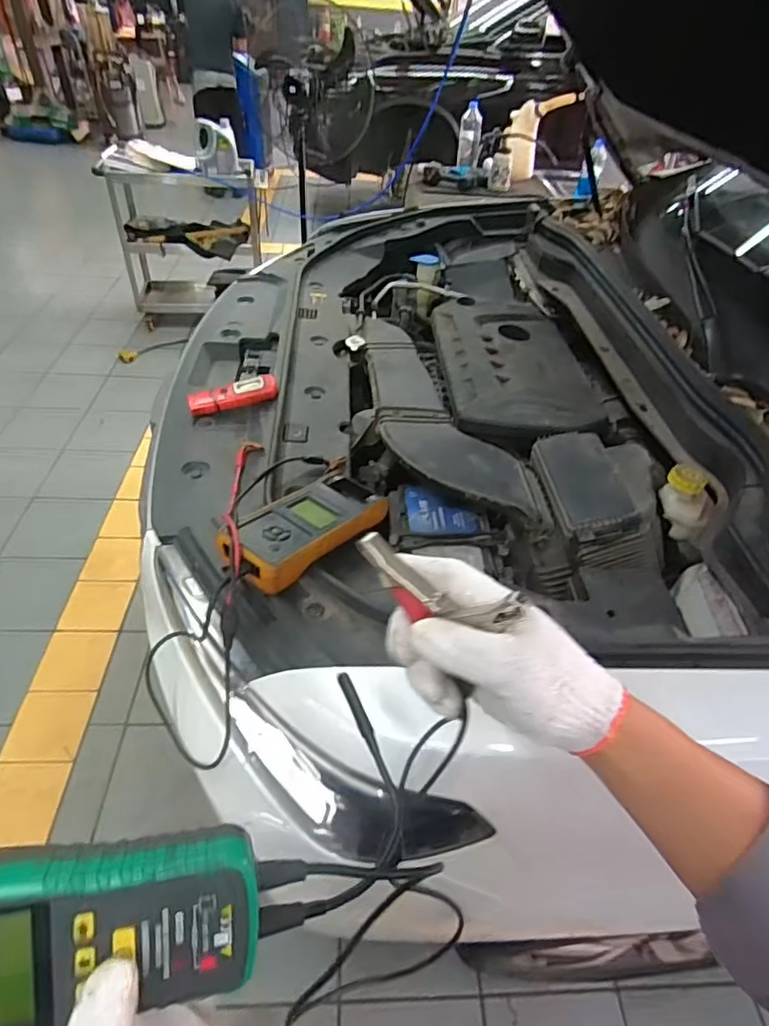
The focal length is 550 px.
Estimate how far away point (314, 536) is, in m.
0.72
